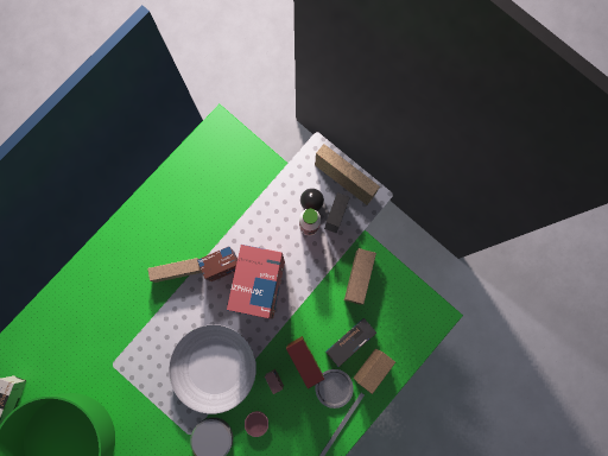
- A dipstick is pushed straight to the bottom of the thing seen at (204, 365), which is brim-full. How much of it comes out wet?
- approx. 0.042 m
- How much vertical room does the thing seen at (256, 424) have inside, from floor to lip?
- approx. 0.023 m
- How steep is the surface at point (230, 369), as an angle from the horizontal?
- approx. 0°
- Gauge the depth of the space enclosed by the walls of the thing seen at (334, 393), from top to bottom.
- approx. 0.010 m
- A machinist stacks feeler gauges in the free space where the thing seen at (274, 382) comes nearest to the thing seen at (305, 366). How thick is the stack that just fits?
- approx. 0.048 m
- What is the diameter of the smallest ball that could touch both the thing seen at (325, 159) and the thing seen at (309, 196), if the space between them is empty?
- approx. 0.045 m
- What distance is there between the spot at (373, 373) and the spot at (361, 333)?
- approx. 0.110 m
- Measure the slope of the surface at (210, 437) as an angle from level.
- approx. 0°
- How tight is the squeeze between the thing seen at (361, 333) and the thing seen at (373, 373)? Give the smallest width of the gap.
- approx. 0.026 m
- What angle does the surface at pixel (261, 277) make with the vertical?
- approx. 90°
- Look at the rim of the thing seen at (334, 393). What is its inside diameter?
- approx. 0.070 m
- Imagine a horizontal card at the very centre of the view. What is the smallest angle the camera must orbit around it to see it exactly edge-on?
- approx. 81°
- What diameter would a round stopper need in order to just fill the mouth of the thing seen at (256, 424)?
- approx. 0.047 m
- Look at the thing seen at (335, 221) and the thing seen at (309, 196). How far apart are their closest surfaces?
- approx. 0.020 m
